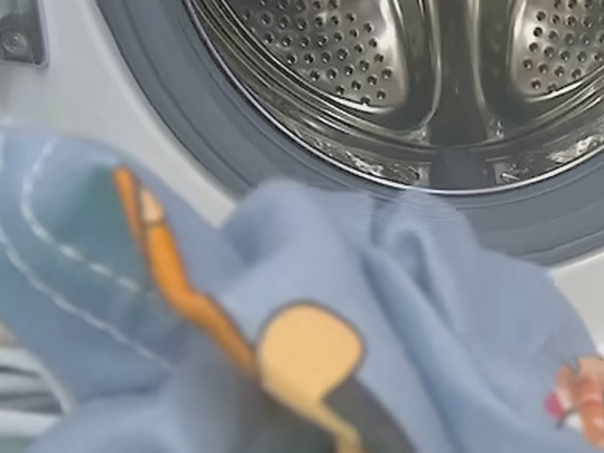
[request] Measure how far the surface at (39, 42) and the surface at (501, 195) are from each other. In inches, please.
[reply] 9 inches.
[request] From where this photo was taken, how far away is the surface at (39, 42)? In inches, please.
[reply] 14 inches.
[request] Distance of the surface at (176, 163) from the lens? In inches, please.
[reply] 15 inches.
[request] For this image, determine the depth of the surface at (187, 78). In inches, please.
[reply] 15 inches.
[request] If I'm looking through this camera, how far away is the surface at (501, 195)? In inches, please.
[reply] 16 inches.
